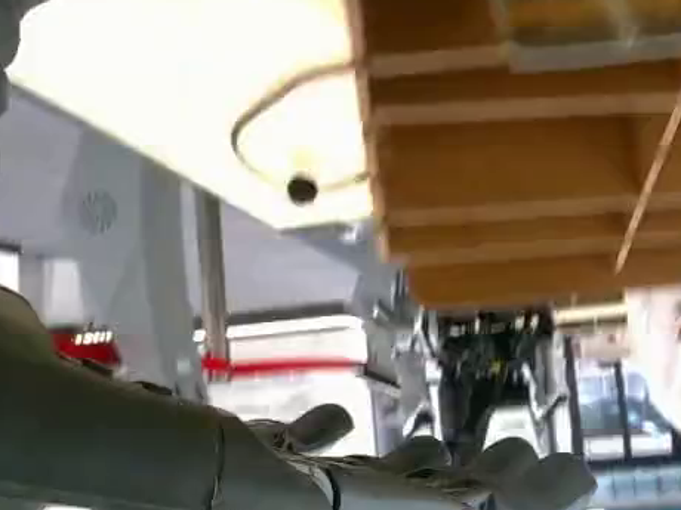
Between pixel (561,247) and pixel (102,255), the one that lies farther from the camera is pixel (102,255).
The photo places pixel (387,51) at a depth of 19.0 centimeters.
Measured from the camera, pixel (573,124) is 24.7 centimeters away.
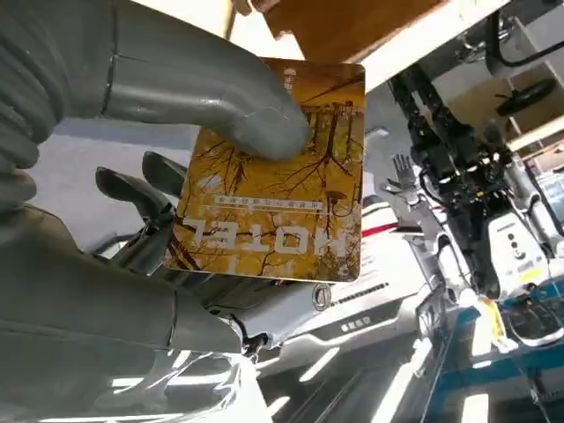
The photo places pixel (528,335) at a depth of 169.9 centimeters.
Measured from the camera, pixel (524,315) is 177.5 centimeters away.
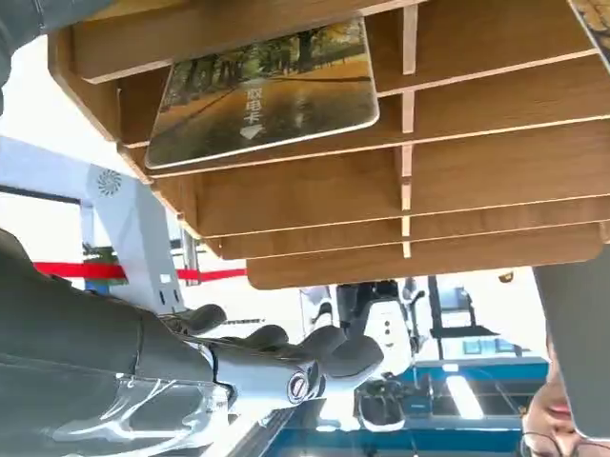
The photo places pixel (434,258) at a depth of 23.3 centimeters.
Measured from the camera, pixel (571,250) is 22.0 centimeters away.
